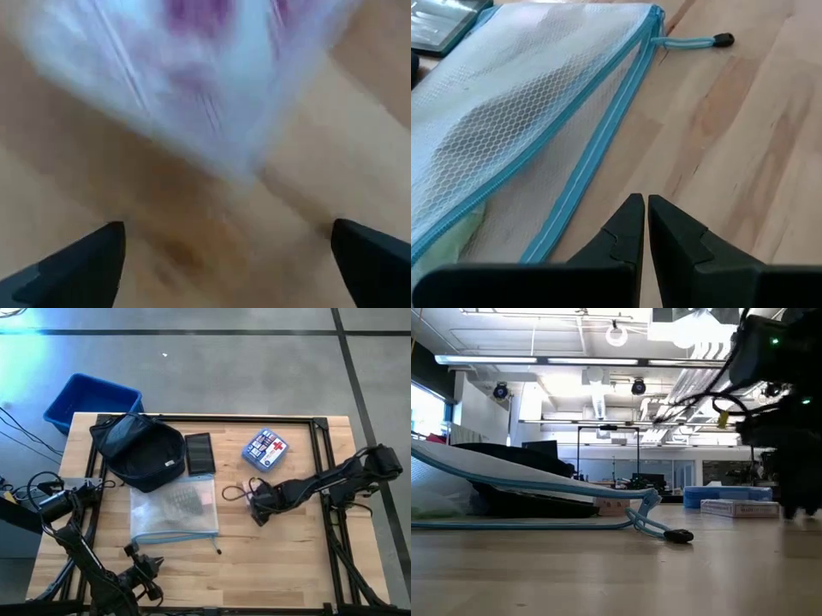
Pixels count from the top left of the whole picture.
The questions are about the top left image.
fingertips to the small pale packet at [201, 66]: Left 1.1 cm, up 5.3 cm, forward 1.2 cm
